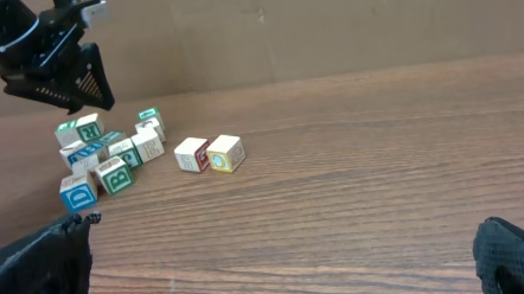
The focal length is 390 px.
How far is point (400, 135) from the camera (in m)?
0.44
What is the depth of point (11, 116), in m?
0.77
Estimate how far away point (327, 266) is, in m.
0.30
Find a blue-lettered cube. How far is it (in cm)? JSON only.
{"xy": [77, 185], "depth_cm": 42.9}
